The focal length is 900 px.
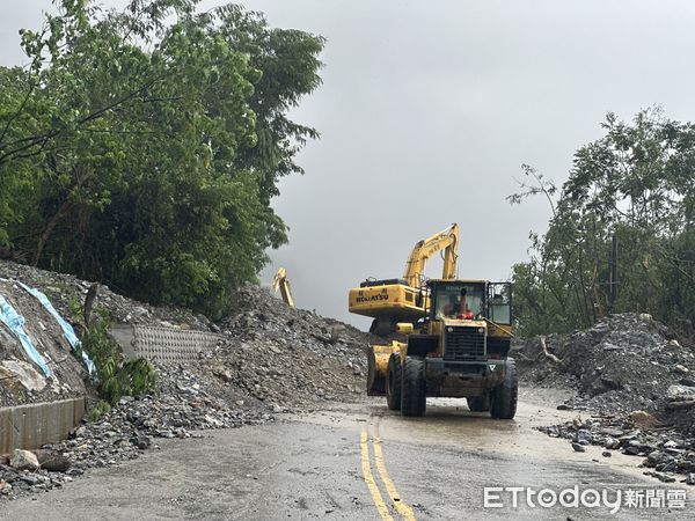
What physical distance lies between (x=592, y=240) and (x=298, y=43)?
21.6 meters

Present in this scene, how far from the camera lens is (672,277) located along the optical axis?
44719 millimetres

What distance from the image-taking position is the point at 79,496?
30.0 feet

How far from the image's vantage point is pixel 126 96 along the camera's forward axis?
22516 mm

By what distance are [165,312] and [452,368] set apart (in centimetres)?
1317

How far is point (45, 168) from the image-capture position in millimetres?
27484

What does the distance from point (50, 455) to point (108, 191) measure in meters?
18.5

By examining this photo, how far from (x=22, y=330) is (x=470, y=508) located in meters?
8.37

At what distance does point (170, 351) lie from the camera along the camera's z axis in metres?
25.0

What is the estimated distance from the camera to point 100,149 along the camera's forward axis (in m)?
23.2

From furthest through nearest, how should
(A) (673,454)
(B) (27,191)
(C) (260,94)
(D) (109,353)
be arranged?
(C) (260,94)
(B) (27,191)
(D) (109,353)
(A) (673,454)

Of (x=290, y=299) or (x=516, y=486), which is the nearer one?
(x=516, y=486)

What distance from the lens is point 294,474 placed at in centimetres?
1087

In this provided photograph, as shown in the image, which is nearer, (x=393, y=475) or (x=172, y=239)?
(x=393, y=475)

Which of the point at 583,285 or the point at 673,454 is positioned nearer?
the point at 673,454

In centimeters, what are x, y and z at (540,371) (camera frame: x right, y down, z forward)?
(818, 469, 3816)

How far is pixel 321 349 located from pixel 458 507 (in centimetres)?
2732

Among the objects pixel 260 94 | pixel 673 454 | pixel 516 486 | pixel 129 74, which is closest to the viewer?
pixel 516 486

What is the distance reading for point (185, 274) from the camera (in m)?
31.2

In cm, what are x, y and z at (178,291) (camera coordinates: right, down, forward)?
(-587, 107, 3133)

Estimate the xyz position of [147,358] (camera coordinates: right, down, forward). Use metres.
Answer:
(-5.06, 2.48, 22.77)

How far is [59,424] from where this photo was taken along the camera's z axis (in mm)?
13000

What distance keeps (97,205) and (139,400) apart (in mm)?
11683
